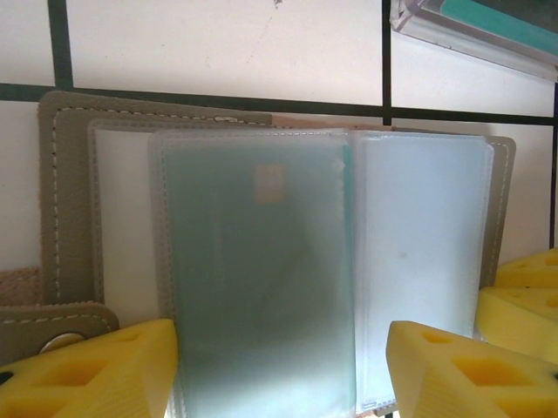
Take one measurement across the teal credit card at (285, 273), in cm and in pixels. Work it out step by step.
Real size ≈ 5.3 cm
Opposite edges: (171, 276), (352, 272)
Size in the image = √((352 - 171)² + (276 - 272)²) = 181 px
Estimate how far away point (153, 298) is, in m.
0.089
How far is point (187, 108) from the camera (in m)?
0.096
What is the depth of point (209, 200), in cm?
8.8
